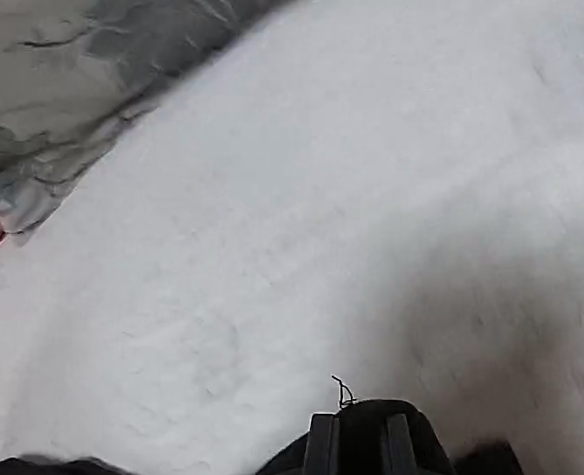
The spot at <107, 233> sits 41.6 centimeters from the camera.
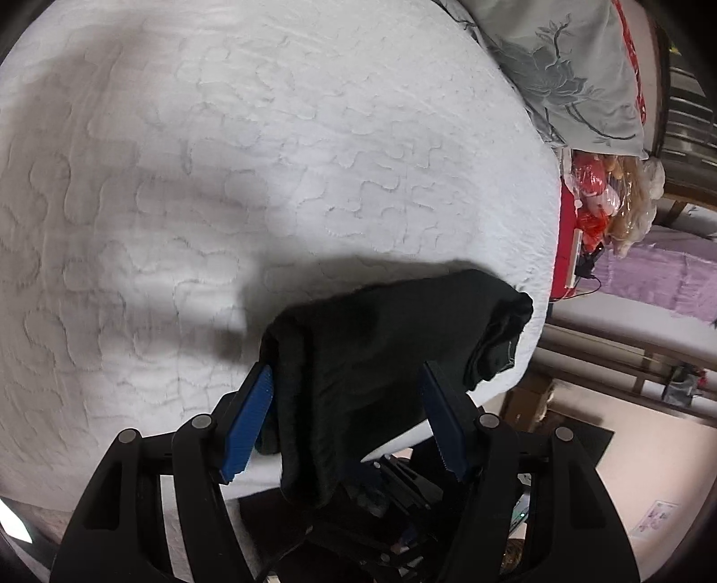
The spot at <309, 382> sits 12.4 centimeters from the camera.
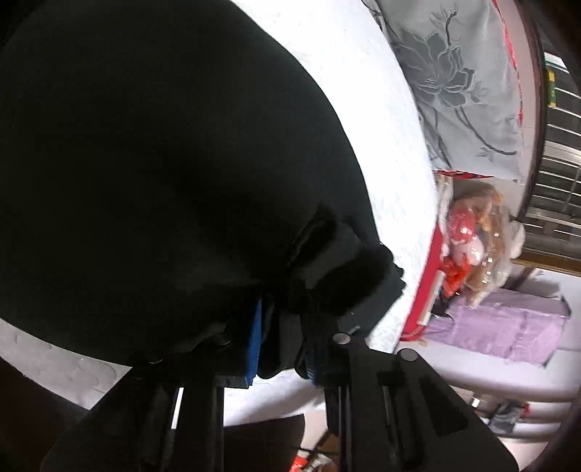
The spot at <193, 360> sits 6.4 centimeters from the camera.
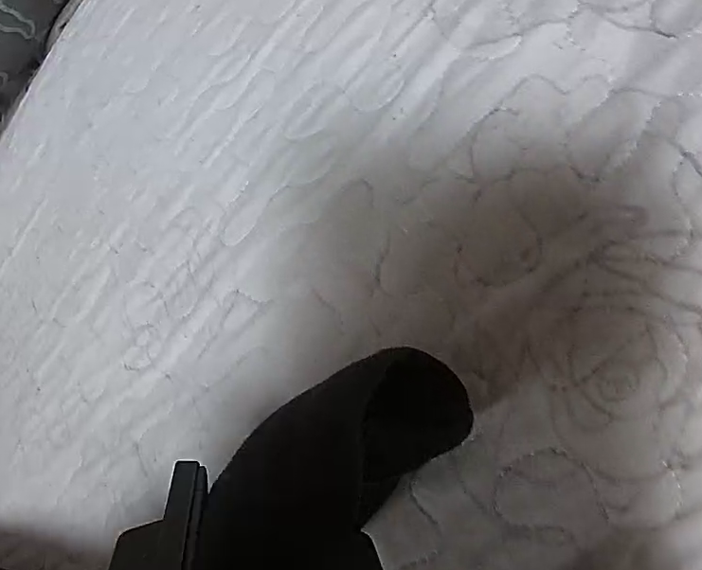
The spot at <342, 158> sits 16.2 centimeters from the camera.
